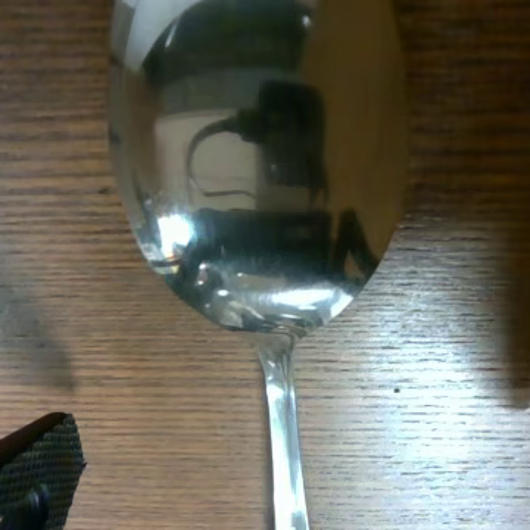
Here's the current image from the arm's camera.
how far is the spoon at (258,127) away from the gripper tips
6.2 centimeters

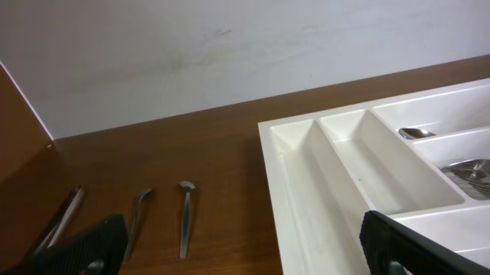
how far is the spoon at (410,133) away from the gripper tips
38.9 centimeters

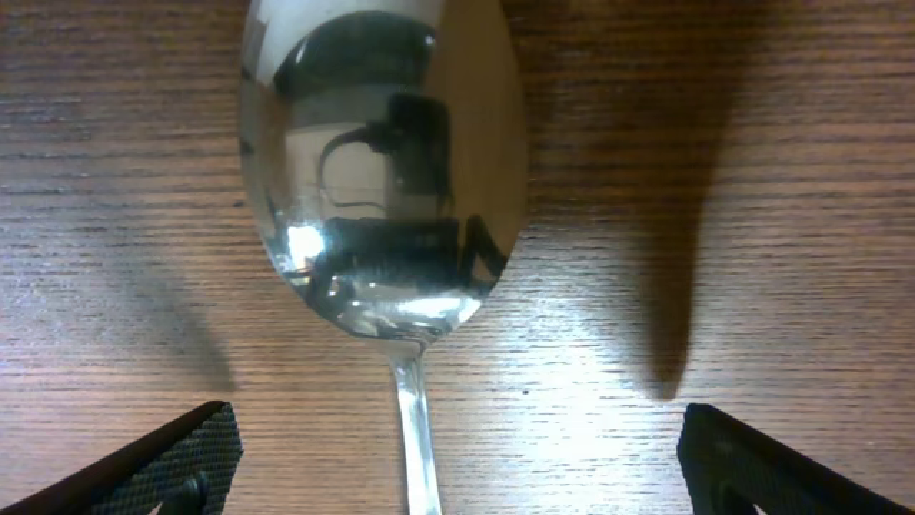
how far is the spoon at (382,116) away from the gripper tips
6.3 centimeters

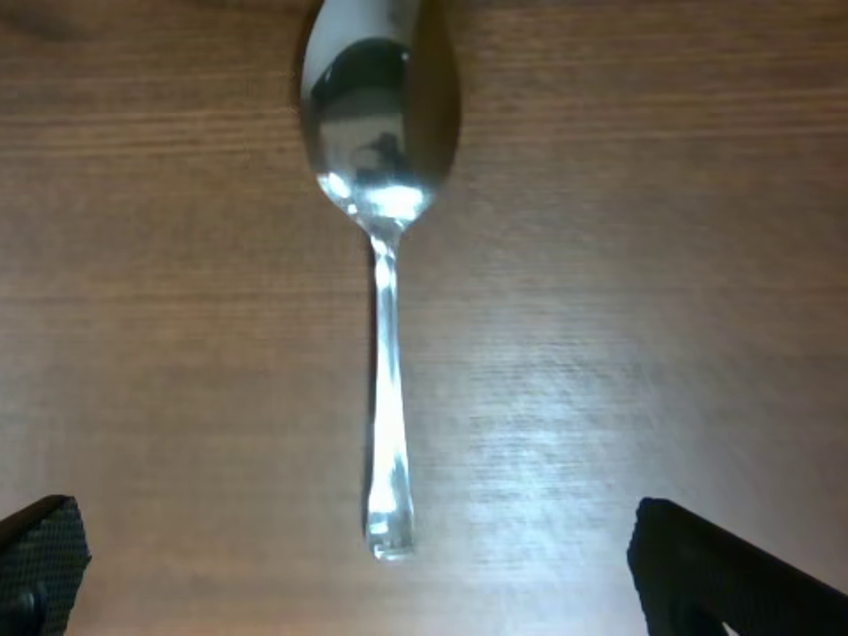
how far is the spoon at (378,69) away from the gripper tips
11.1 centimeters

